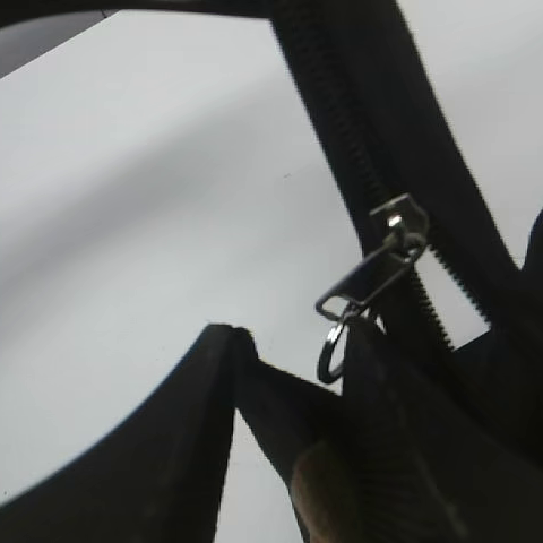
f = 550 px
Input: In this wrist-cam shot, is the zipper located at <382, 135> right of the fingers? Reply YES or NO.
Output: YES
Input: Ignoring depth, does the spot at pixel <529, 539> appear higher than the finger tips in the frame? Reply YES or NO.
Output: NO
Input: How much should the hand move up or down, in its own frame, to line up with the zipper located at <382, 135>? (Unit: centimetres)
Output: 5.0 centimetres up
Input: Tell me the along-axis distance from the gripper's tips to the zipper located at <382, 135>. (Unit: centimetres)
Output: 0.5 centimetres
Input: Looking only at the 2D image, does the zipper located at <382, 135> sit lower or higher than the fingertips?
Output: higher
